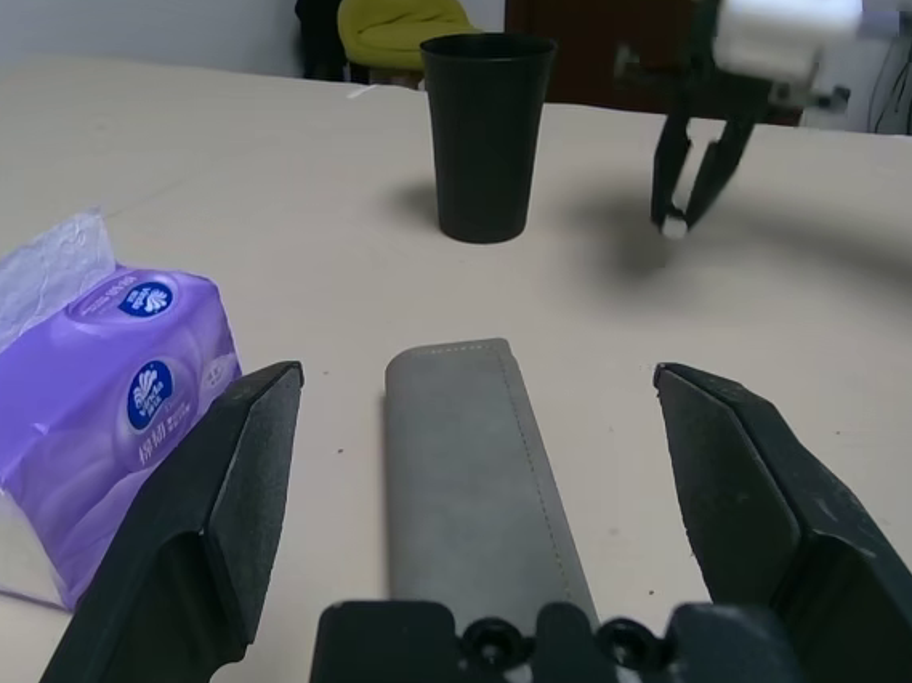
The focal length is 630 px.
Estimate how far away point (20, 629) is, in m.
0.204
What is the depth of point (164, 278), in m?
0.259
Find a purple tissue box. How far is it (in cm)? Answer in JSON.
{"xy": [40, 448], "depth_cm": 18.6}
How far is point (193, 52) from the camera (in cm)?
180.7
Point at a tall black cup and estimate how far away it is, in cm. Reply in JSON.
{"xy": [486, 79], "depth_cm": 35.2}
